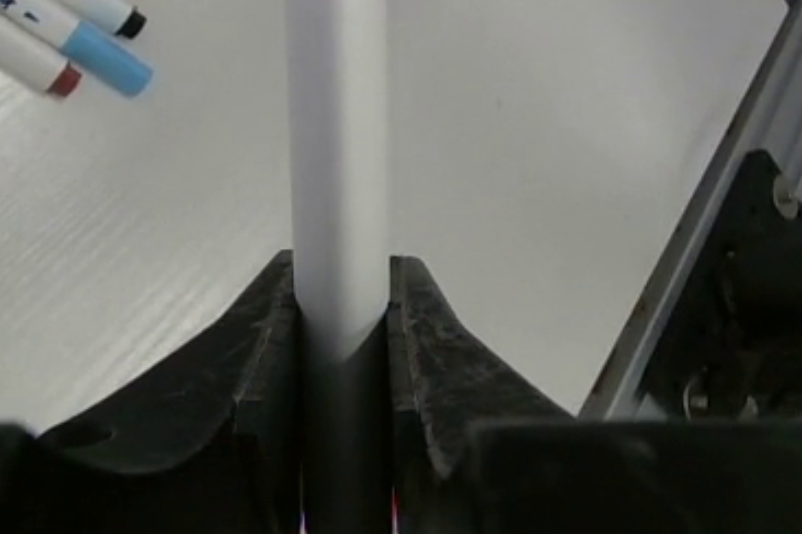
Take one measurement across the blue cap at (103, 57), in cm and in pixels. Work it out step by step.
Real size ≈ 2.9 cm
Edge pixels: (70, 35), (145, 84)
Size in pixels = √((145 − 70)² + (84 − 35)²) = 90 px
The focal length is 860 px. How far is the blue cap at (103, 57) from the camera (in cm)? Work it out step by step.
Distance = focal length × real size / size in pixels = 860 × 2.9 / 90 = 27.7 cm
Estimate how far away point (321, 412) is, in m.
0.113
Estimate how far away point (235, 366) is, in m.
0.093
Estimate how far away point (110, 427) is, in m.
0.076
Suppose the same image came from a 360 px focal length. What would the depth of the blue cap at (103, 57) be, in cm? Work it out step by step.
Distance = focal length × real size / size in pixels = 360 × 2.9 / 90 = 11.6 cm
